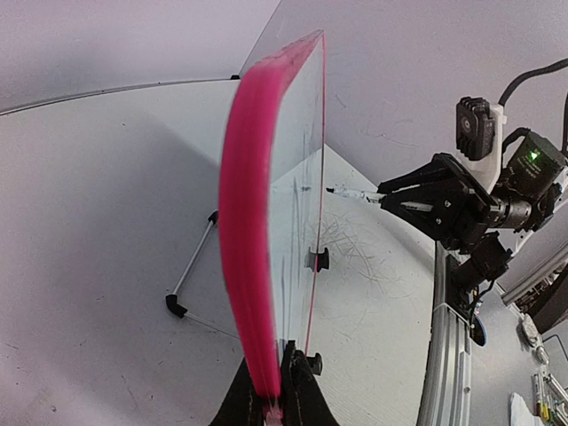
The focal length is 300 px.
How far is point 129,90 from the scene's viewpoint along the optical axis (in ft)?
1.699

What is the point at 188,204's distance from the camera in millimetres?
381

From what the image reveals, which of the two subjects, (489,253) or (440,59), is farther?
(440,59)

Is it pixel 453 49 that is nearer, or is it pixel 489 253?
pixel 489 253

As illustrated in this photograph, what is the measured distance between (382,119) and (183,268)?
2.031 ft

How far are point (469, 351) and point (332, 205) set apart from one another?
393 mm

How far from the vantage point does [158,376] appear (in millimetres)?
218

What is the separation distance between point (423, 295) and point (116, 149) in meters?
0.580

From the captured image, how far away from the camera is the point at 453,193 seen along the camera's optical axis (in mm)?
242

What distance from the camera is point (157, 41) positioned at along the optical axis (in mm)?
507

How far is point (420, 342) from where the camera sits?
0.416m

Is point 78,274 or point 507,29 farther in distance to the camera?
point 507,29

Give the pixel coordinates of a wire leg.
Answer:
(194, 259)

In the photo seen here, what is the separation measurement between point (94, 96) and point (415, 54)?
70.2 cm

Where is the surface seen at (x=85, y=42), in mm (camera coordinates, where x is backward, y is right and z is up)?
(-375, -312, 270)

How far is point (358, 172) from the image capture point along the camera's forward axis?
0.752 meters

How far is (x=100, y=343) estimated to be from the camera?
21.0cm

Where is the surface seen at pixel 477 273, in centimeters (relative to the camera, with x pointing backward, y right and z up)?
(-53.5, 42.8, -14.1)
